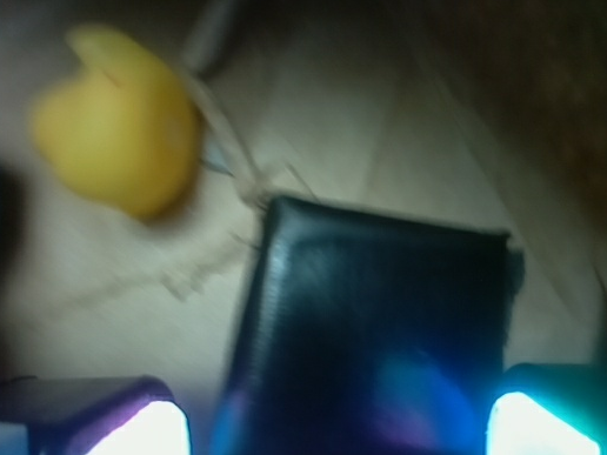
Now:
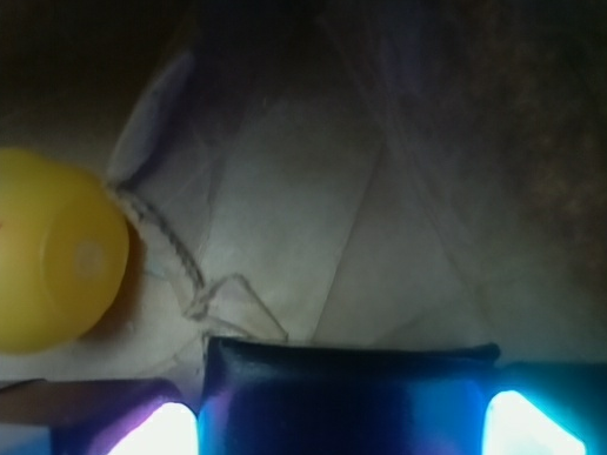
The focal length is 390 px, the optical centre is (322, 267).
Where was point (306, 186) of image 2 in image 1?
[345, 91]
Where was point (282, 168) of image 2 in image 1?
[325, 77]
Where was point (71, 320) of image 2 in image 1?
[155, 178]
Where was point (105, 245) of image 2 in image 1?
[179, 124]
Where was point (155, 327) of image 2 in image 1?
[215, 210]
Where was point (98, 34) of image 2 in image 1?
out of view
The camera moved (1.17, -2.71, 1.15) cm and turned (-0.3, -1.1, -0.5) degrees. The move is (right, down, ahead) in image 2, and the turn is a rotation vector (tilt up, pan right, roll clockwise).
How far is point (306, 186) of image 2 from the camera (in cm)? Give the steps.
In image 1: (345, 91)
Lens distortion: small
Without the rotation = (345, 91) rotated by (0.3, 1.1, 0.5) degrees = (354, 89)
Shift in y = 89 − 186 = -97 px
Pixels from centre = 89 − 267 = -178 px
Depth = (focal length × move down − pixels from centre × move ahead) ÷ shift = (390 × (-2.71) − (-178) × 1.15) ÷ (-97) = (-1056.9 − (-204.7)) ÷ (-97) = -852.2 ÷ (-97) = 8.8 cm
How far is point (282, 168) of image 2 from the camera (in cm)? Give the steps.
In image 1: (325, 77)
Lens distortion: small
Without the rotation = (325, 77) rotated by (0.3, 1.1, 0.5) degrees = (334, 74)
Shift in y = 74 − 168 = -94 px
Pixels from centre = 74 − 267 = -193 px
Depth = (focal length × move down − pixels from centre × move ahead) ÷ shift = (390 × (-2.71) − (-193) × 1.15) ÷ (-94) = (-1056.9 − (-221.95)) ÷ (-94) = -834.95 ÷ (-94) = 8.9 cm
